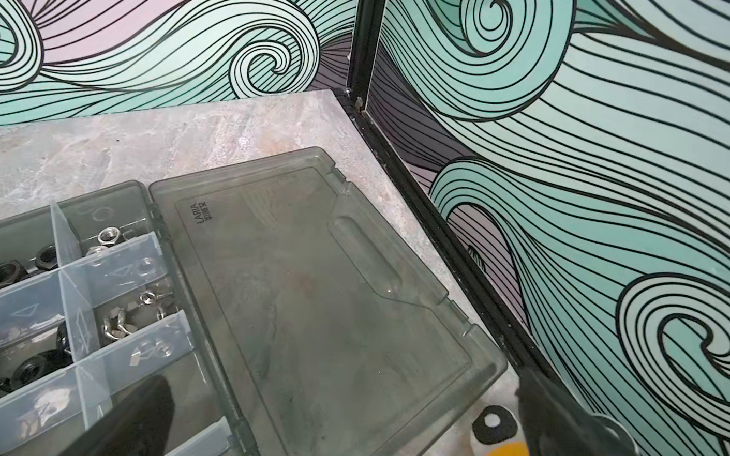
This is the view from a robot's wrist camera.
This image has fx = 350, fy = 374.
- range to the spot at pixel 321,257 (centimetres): 36
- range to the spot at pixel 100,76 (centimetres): 42
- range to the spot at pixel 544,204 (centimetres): 34
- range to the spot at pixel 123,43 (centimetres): 41
